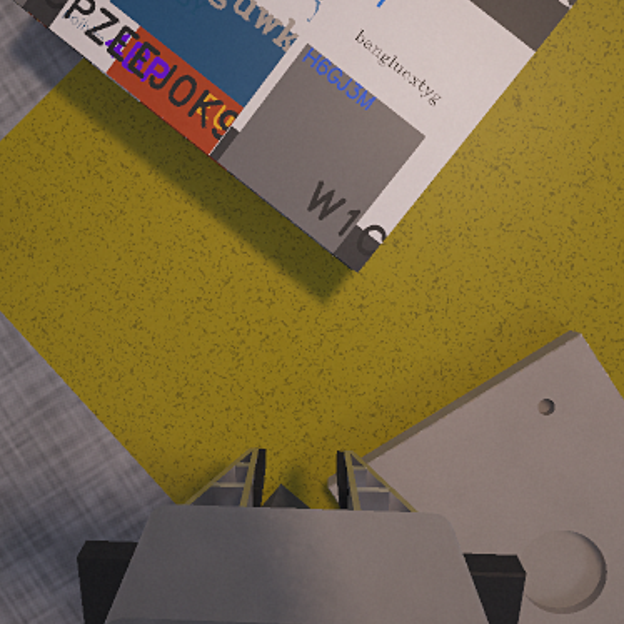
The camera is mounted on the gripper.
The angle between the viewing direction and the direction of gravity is 6°.
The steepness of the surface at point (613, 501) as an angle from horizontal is 0°.
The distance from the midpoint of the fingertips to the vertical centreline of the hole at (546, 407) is 4 in.
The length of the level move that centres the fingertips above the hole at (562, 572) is 5 in.
